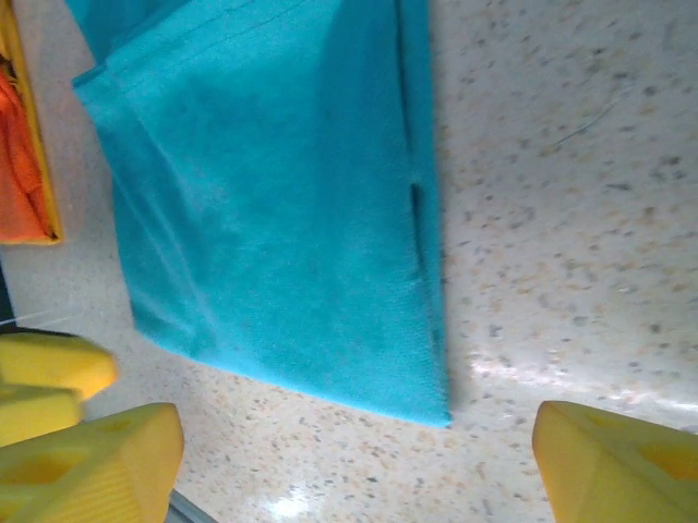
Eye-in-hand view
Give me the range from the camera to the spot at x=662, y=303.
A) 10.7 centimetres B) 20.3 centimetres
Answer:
A)
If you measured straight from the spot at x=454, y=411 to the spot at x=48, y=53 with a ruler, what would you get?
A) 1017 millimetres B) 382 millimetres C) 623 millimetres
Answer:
B)
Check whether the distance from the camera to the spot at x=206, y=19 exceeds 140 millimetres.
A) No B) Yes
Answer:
B)
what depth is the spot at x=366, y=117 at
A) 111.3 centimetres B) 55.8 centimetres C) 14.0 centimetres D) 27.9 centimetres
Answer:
C)
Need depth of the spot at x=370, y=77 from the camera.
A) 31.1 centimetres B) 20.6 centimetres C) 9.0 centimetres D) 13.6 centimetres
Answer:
D)
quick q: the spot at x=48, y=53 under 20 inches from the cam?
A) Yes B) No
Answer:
A)
